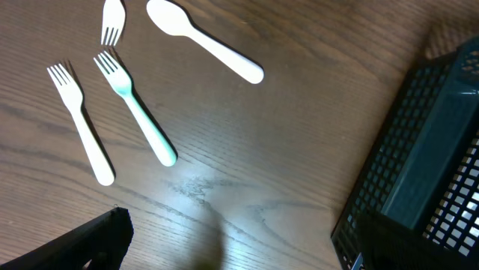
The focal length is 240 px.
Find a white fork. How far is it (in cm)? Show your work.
Position in the image: (65, 83)
Endpoints: (57, 65), (111, 183)
Span in the image = √((111 - 57)² + (183 - 65)²) = 130 px
Physical span ≈ 16.6 cm
Depth = focal length × physical span / span in the image = 240 × 16.6 / 130 = 30.6 cm
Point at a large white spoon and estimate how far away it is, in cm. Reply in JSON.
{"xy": [168, 16], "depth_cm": 29.2}
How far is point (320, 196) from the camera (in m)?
0.33
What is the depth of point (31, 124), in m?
0.32
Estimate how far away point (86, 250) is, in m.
0.07
